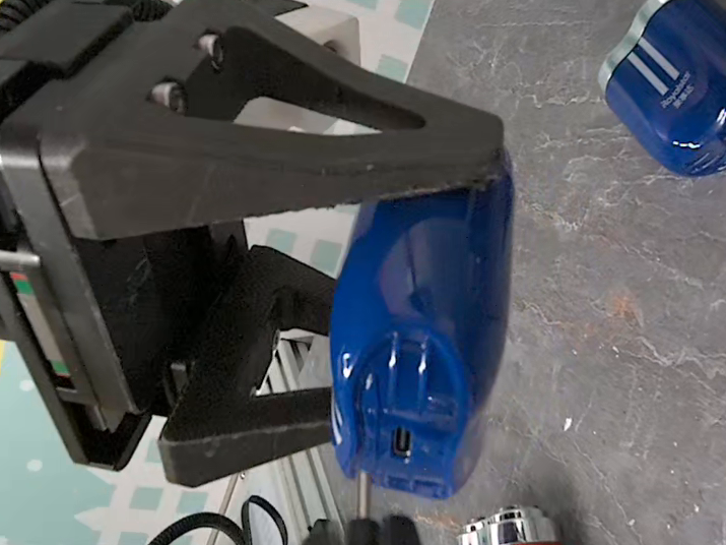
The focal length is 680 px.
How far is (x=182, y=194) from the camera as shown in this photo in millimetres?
122

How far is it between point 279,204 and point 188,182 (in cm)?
1.7

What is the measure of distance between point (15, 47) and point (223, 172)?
2.03 inches

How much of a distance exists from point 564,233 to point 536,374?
0.069 m

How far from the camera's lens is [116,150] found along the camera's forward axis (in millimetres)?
116

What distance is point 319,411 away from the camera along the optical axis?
6.61 inches

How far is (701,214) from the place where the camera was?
0.284m

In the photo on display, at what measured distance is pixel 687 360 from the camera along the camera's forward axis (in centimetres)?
27.9

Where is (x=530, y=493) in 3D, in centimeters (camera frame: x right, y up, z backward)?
(8.2, -9.9, -34.9)

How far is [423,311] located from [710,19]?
0.691ft

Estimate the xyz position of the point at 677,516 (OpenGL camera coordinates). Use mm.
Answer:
(121, -86, -275)

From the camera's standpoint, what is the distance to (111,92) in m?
0.125

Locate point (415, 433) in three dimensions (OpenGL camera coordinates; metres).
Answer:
(0.009, -0.027, -0.128)

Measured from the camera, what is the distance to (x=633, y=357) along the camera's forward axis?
304 mm

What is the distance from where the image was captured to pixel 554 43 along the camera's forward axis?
0.390 meters

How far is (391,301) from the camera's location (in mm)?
123
